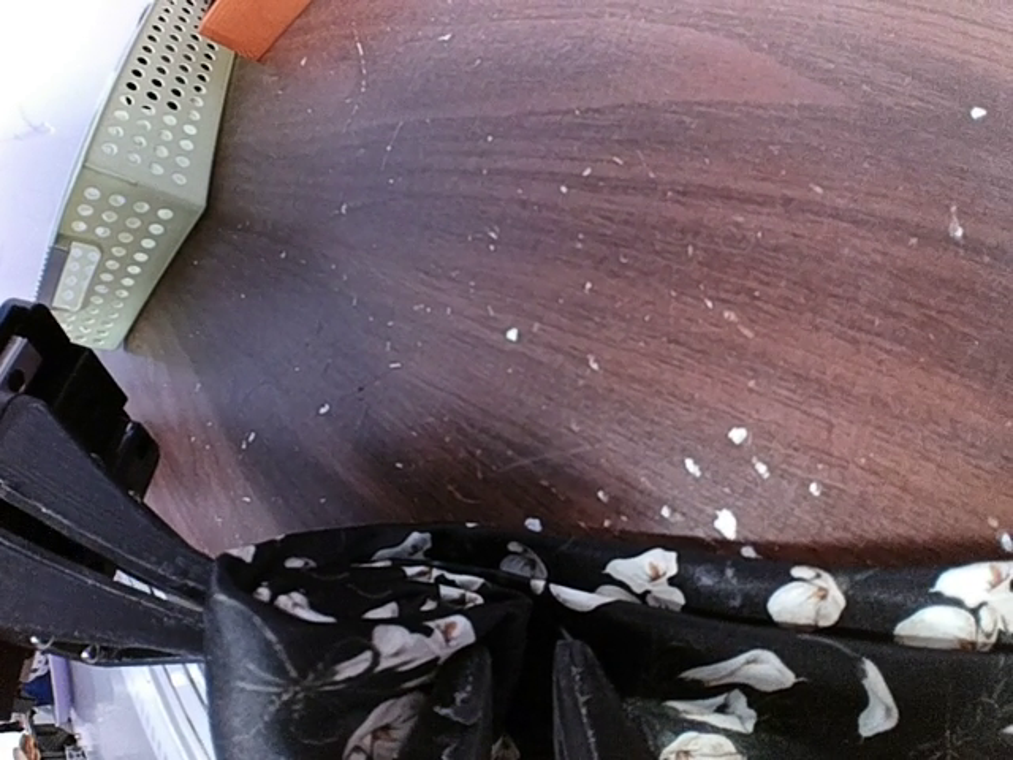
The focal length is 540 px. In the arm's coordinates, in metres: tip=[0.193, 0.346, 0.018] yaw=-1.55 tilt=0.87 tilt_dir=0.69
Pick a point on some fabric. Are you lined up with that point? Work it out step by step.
Fabric: at (388, 642)
Going straight down, the gripper lands at: (522, 665)
Error right in the image ≈ 0.000 m
Error up in the image ≈ 0.011 m
Image right, in the arm's axes = (cos(yaw), sin(yaw)) = (cos(-1.55), sin(-1.55)) = (0.021, -1.000)
Image up, in the arm's axes = (-sin(yaw), cos(yaw)) = (1.000, 0.021)
Move = error right * image right + error up * image up = 0.000 * (0.021, -1.000) + 0.011 * (1.000, 0.021) = (0.011, 0.000) m
New position = tip + move = (0.193, 0.346) + (0.011, 0.000) = (0.204, 0.346) m
Distance to move = sqrt(0.011^2 + 0.000^2) = 0.011 m
Lined up (within 0.02 m)? 0.011 < 0.02, so yes
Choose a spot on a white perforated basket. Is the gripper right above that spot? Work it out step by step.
White perforated basket: at (135, 205)
Going straight down, the gripper lands at: (522, 665)
Error right in the image ≈ -0.230 m
Error up in the image ≈ 0.184 m
Image right, in the arm's axes = (cos(yaw), sin(yaw)) = (cos(-1.55), sin(-1.55)) = (0.021, -1.000)
Image up, in the arm's axes = (-sin(yaw), cos(yaw)) = (1.000, 0.021)
Move = error right * image right + error up * image up = -0.230 * (0.021, -1.000) + 0.184 * (1.000, 0.021) = (0.179, 0.234) m
New position = tip + move = (0.193, 0.346) + (0.179, 0.234) = (0.372, 0.580) m
Distance to move = sqrt(0.179^2 + 0.234^2) = 0.295 m
Lined up (within 0.02 m)? 0.295 >= 0.02, so no
